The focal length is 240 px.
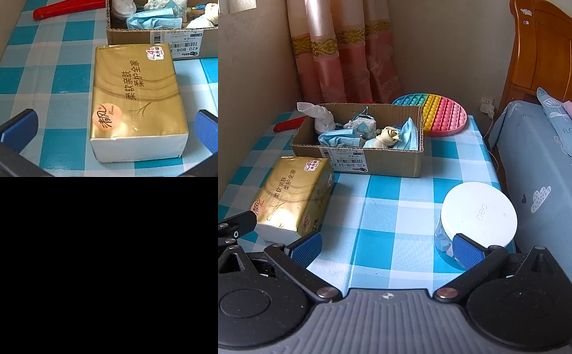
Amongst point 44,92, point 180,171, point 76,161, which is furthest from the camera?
point 44,92

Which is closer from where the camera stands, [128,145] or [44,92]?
[128,145]

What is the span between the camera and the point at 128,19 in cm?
36.2

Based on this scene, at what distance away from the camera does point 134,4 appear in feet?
1.28

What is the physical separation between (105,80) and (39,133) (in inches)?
4.56

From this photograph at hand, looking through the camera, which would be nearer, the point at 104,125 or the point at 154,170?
the point at 104,125

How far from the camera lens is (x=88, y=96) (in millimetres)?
337

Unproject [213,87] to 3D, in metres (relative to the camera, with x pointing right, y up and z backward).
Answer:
(0.149, -0.002, -0.323)

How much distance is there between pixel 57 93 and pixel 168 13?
0.20 m

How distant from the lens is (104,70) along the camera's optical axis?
279 millimetres

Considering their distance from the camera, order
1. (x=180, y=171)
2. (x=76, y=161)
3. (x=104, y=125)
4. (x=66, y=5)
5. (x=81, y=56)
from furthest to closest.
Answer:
(x=66, y=5)
(x=81, y=56)
(x=76, y=161)
(x=180, y=171)
(x=104, y=125)

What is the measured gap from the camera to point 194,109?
0.30m

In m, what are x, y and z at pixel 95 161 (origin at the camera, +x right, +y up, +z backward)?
(-0.016, -0.086, -0.275)

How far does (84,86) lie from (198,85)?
0.16 m

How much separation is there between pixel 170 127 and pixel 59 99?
17.0cm

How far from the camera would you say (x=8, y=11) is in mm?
430

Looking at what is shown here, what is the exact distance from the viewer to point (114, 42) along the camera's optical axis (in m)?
0.33

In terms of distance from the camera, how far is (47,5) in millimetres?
496

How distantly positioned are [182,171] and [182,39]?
0.18 m

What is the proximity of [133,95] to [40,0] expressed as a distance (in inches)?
14.93

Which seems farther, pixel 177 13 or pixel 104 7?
pixel 104 7

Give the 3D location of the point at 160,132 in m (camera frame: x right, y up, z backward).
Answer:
(0.049, -0.042, -0.225)

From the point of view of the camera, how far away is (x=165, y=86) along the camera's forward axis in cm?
25.7
